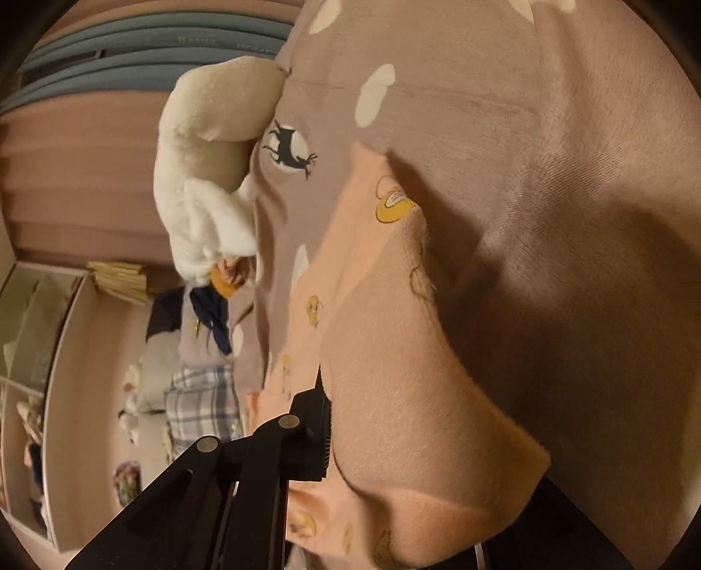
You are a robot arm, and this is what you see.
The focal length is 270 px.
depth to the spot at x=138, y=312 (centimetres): 129
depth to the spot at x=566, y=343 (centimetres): 6
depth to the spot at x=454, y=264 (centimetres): 10
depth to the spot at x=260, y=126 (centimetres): 34
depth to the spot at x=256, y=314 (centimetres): 43
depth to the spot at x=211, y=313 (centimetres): 64
